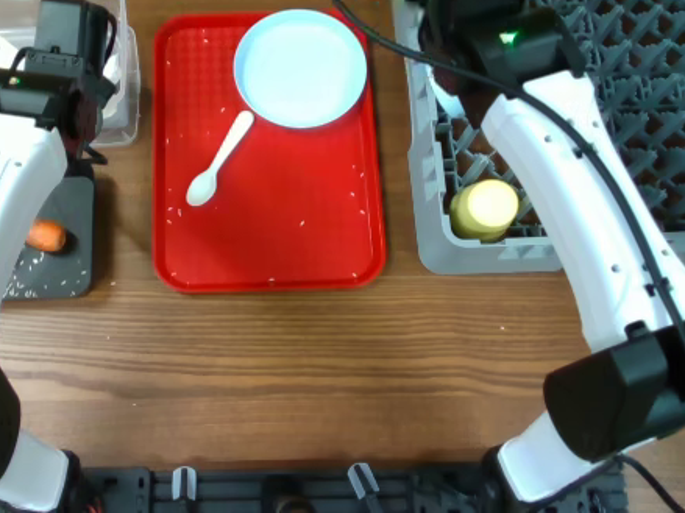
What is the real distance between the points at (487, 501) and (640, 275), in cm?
37.3
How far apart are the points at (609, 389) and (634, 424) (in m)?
0.05
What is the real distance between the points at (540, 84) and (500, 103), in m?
0.03
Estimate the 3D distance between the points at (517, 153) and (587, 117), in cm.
4.9
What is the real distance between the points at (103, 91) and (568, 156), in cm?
47.7
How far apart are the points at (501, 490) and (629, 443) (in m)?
0.26
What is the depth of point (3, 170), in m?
0.50
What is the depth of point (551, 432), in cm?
56.6
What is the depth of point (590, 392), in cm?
44.5
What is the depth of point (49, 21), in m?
0.59
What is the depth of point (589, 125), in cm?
46.7
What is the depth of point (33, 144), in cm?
51.2
